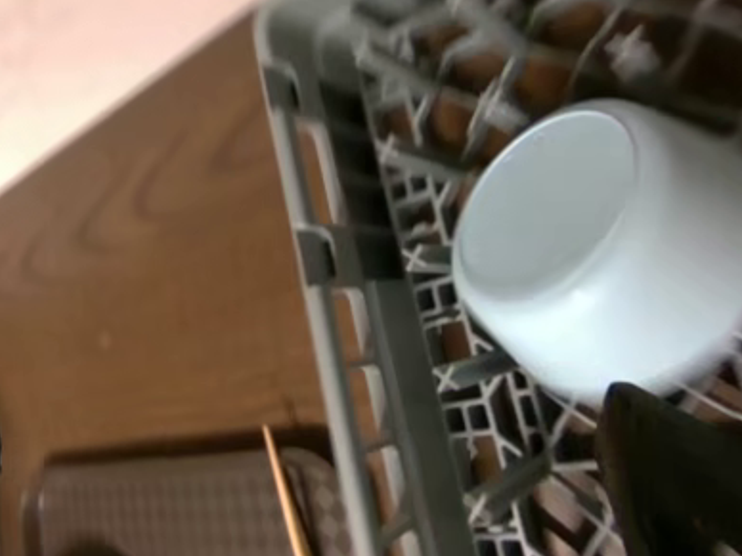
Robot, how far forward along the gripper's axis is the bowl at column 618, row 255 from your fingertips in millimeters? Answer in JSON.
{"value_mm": 107}
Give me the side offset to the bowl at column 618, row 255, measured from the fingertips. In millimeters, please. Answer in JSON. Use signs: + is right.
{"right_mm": 109}
